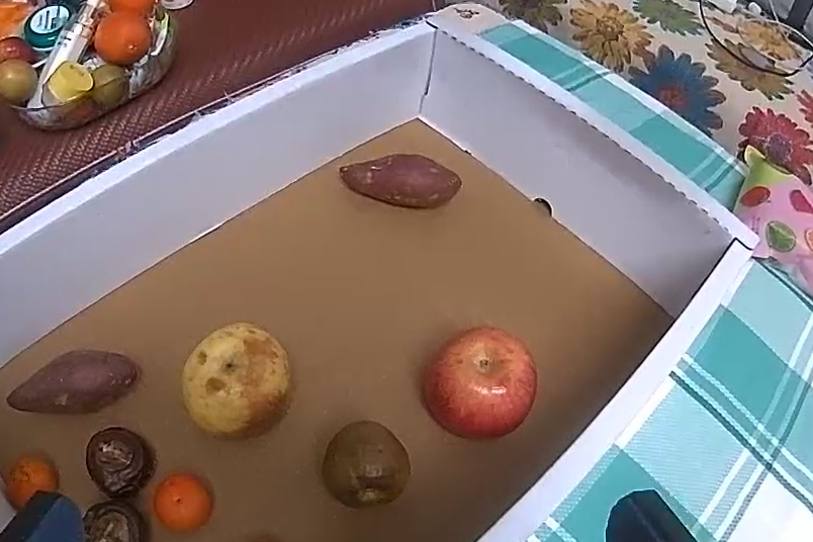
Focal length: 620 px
Operator: If a tool must reach the red apple at pixel (480, 385) from the side facing the sweet potato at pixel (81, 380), is that left or right, from the camera's view?
Robot: Left.
Operator: Panning which way, left or right, would be sensible if you want the sweet potato centred in the shot?
Robot: Left.
Operator: If a laser pointer's dot moved from the yellow apple at pixel (239, 376) to the red apple at pixel (480, 385) on a screen displaying this picture, would it travel right or left?
Robot: Right.
Operator: Would the white cardboard box at pixel (683, 248) be cut away before the middle if you cropped the photo bit by bit from its right side?
Robot: Yes.
Operator: If the yellow apple at pixel (239, 376) were pushed directly away from the centre of the photo, which way would it move in the image, left or right?
Robot: Left.
